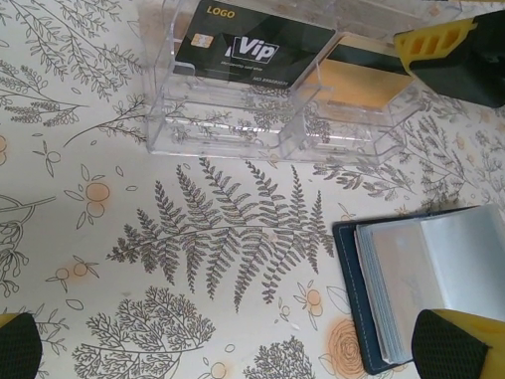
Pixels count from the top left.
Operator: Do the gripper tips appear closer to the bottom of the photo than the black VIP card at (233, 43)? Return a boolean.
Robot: true
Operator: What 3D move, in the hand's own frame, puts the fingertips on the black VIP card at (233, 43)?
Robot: right: 0.6 cm, up: 5.0 cm and forward: 16.1 cm
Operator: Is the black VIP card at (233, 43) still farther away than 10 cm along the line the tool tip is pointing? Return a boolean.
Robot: true
